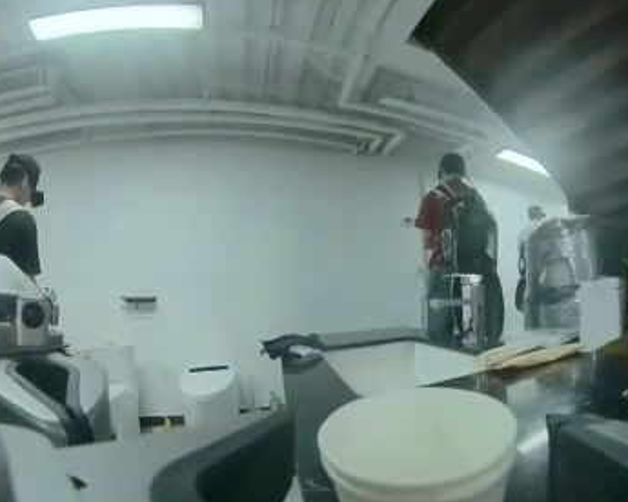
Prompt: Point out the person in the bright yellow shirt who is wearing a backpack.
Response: The shirt is red, not yellow.

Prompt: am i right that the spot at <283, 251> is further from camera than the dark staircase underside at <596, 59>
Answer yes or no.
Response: yes

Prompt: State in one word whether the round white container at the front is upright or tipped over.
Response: Upright

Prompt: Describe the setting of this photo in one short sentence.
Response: It is a white-walled restroom with exposed ceiling pipes, a sink counter and urinals.

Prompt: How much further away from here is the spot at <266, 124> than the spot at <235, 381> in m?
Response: 0.66

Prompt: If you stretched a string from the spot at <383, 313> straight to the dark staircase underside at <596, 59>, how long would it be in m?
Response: 2.89

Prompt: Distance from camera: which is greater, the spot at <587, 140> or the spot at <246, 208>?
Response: spot at <246, 208>

